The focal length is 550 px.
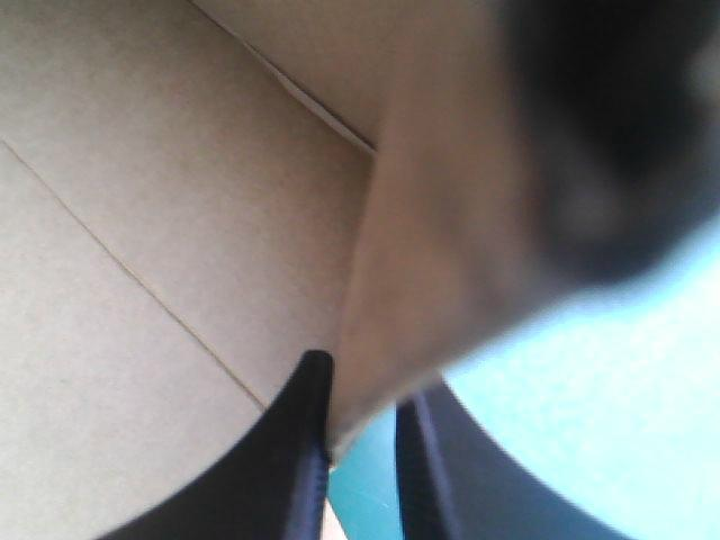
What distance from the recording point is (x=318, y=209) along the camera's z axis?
215 millimetres

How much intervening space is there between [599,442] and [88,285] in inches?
7.43

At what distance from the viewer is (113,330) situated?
7.79 inches

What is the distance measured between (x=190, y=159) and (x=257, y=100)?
0.037m

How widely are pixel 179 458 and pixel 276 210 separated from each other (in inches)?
3.65

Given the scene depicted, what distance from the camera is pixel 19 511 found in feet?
0.588

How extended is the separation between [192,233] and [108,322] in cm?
4.3

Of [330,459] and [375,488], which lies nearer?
[330,459]

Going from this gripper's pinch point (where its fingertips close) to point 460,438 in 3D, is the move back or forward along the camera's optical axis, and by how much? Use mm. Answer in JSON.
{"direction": "back", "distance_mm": 38}

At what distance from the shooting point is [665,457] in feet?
0.632

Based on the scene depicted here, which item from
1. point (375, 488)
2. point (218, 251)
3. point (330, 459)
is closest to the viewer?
point (330, 459)

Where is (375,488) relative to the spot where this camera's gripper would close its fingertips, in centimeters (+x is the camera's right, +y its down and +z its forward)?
(0.4, 4.4, 5.1)

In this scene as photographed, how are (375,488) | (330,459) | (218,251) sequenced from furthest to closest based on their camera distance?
(218,251), (375,488), (330,459)

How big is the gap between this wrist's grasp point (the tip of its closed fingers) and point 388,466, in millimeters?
66

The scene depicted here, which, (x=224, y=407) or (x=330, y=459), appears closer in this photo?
(x=330, y=459)

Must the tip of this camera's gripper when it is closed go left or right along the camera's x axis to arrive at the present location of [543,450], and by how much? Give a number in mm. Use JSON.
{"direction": "right", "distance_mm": 62}

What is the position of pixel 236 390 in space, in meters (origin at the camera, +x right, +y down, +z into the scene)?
(-0.042, 0.051, 0.192)

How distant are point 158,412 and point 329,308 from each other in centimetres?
6.7

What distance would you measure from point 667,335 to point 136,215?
0.198m

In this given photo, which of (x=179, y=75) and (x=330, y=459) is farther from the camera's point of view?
(x=179, y=75)

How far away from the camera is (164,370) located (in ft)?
0.636

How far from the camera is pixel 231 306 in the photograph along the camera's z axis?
0.202 metres

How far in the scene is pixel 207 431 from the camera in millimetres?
188

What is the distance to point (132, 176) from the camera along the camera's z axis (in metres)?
0.217

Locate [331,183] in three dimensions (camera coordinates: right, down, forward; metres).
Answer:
(-0.011, -0.024, 0.218)

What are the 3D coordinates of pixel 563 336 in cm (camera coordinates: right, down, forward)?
(7.1, 3.2, 19.4)

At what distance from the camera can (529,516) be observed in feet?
0.210
